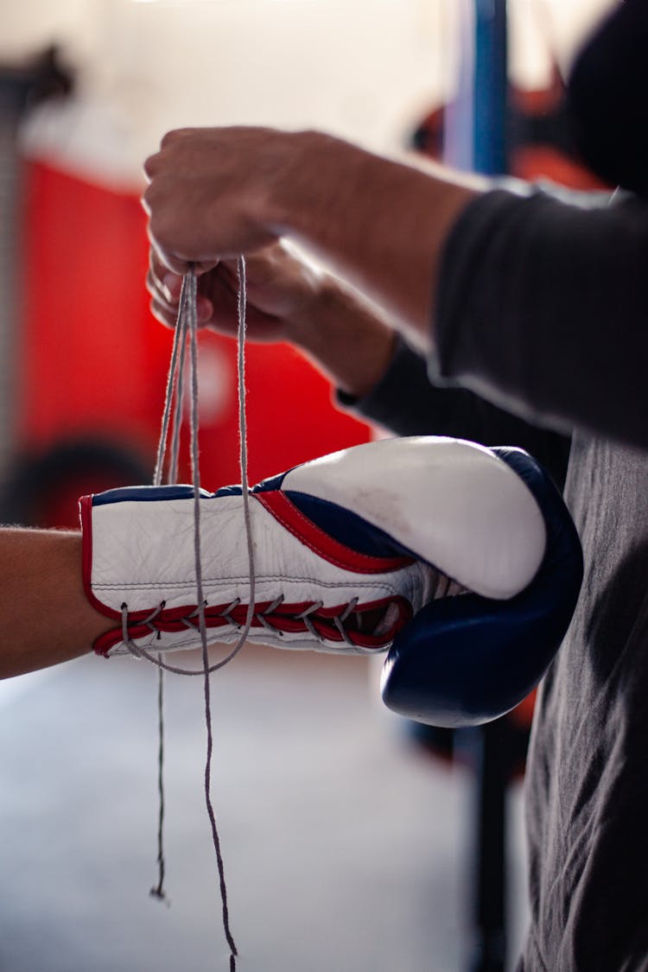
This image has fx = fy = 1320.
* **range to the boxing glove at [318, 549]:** 828 mm
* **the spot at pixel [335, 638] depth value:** 850 mm
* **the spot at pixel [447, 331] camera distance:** 631 mm
